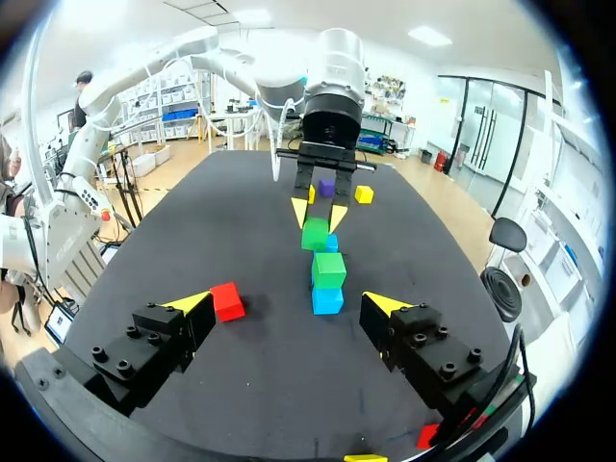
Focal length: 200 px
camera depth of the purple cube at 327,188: 1.5 feet
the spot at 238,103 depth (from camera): 7.2 feet
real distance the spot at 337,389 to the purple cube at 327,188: 1.3 feet
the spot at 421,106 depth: 11.1 feet
